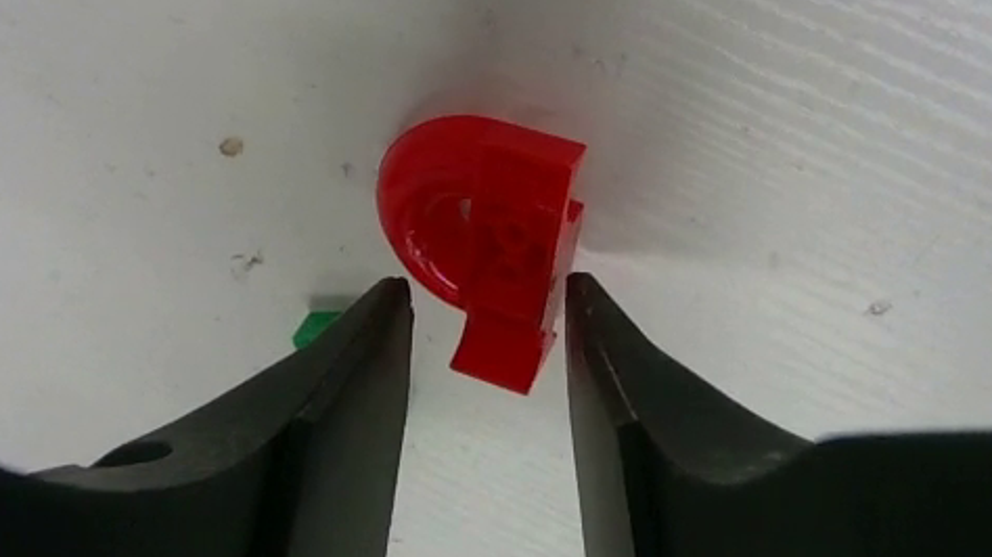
Prompt: How far left or right should I steer the arm to line up with the red arched lego seen at (478,210)?
Response: My estimate is 1 millimeter to the left.

